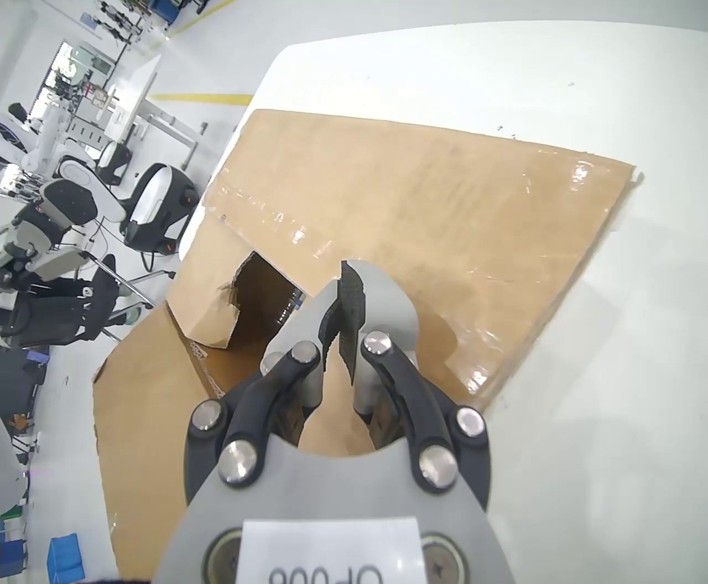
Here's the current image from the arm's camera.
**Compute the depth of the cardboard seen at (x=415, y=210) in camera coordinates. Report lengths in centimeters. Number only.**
13.5

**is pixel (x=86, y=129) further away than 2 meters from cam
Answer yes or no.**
Yes

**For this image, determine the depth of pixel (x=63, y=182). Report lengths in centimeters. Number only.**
28.5

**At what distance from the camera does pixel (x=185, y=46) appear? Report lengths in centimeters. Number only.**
360.9

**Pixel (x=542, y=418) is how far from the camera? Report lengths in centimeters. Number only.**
20.9

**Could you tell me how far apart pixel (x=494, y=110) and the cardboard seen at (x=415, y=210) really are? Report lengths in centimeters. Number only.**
26.1

